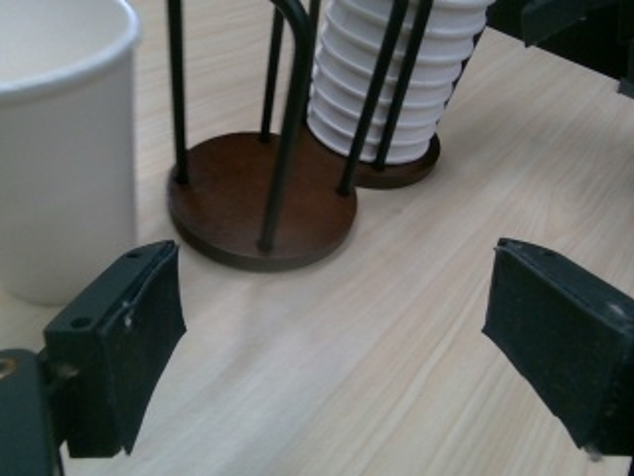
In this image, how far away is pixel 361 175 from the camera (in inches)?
10.64

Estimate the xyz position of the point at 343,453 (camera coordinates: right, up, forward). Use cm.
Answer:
(1.0, -8.2, 16.5)

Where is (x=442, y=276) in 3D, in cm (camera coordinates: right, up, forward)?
(6.8, -2.1, 23.8)

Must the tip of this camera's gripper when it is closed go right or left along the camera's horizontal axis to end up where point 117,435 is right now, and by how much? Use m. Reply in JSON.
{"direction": "left", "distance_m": 0.035}

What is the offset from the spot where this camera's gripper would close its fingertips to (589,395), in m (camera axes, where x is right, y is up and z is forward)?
(0.042, -0.019, -0.041)

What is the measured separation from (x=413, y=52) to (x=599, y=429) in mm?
192

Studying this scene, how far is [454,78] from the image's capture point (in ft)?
0.834

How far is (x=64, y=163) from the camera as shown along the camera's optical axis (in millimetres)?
129

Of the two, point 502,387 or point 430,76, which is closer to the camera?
point 502,387

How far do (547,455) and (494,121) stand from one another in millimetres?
274

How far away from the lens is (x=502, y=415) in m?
0.189

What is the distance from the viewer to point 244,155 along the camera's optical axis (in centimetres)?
25.8

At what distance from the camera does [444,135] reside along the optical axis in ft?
1.122

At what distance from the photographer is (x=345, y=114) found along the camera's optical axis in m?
0.258

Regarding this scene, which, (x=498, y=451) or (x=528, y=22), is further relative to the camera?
(x=528, y=22)

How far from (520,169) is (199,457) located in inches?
11.48

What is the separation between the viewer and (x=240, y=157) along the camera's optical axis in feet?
0.840

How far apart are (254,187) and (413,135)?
0.104 meters

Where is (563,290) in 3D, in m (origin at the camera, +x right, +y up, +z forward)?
(0.044, -0.009, 0.079)

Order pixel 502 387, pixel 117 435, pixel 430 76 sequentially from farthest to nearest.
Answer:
1. pixel 430 76
2. pixel 502 387
3. pixel 117 435

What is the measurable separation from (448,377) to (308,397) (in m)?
0.066

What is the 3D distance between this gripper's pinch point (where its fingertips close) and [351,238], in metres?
0.131

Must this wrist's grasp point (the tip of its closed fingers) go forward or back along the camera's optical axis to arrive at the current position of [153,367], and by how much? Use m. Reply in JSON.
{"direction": "back", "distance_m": 0.034}

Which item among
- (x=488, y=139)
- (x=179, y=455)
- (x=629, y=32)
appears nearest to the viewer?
(x=179, y=455)

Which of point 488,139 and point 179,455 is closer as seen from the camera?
point 179,455

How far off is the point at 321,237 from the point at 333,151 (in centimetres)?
7.7

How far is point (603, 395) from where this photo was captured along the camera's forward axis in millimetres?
71
